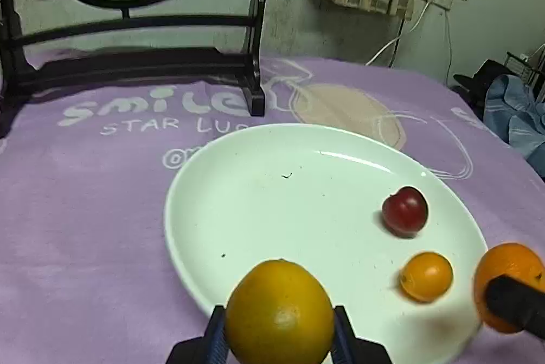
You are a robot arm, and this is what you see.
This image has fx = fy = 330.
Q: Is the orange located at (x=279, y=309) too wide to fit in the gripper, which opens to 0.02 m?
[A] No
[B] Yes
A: [B]
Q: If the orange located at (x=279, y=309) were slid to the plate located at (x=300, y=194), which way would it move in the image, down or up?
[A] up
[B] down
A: [A]
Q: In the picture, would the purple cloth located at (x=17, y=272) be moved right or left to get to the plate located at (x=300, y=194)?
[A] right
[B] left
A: [A]
